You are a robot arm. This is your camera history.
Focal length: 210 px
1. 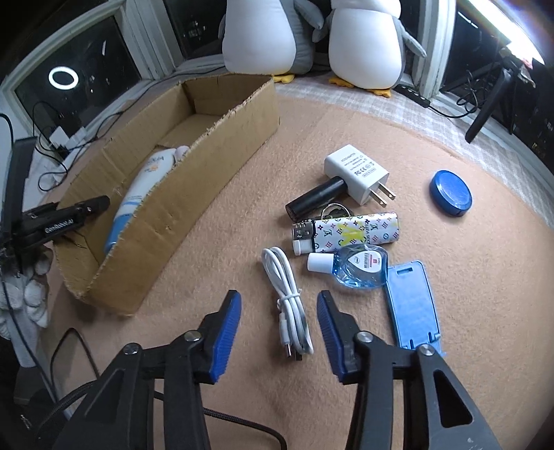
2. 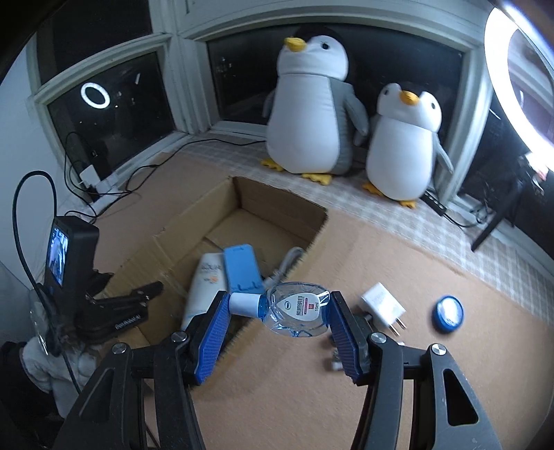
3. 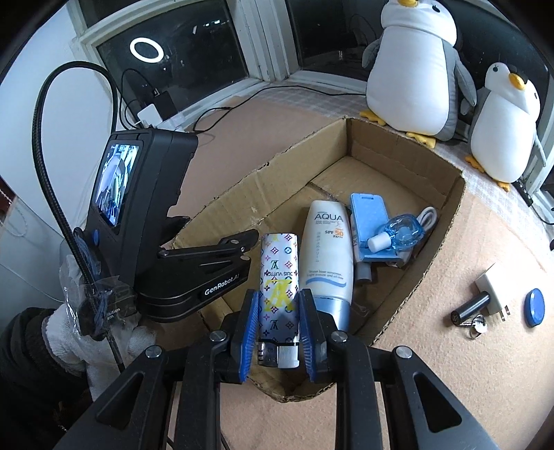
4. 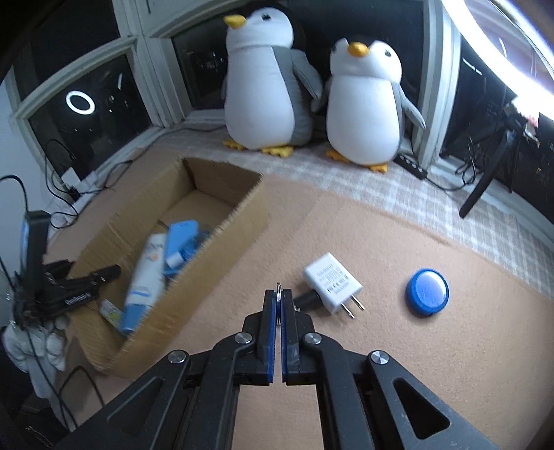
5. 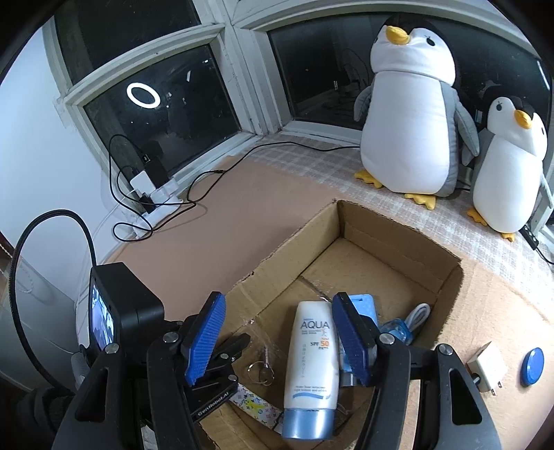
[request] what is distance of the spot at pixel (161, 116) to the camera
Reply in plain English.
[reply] Around 402 millimetres.
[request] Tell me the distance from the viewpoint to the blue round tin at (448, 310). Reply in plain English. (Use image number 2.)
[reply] The depth is 195 millimetres.
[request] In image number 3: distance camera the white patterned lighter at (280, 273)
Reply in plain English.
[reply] It's about 119 millimetres away.
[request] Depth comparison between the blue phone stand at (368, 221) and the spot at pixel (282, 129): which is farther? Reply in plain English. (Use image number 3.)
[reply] The spot at pixel (282, 129), it's more distant.
